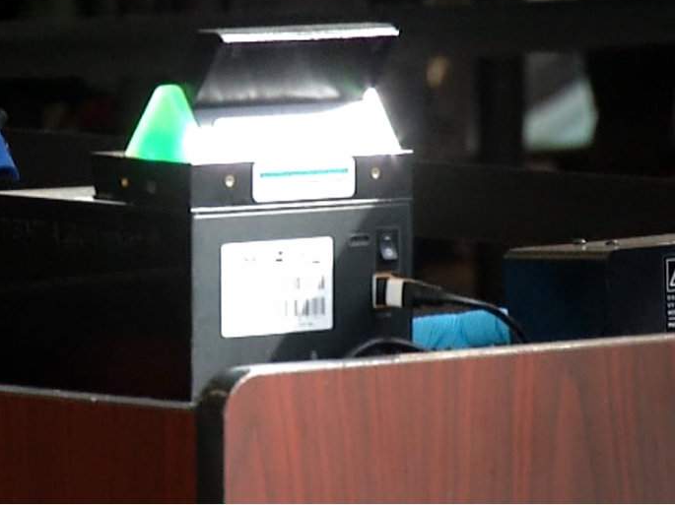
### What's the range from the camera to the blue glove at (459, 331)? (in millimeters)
2111 mm

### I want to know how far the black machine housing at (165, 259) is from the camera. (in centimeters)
172.4 cm

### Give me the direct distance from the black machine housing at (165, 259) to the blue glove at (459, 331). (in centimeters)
43.0 cm

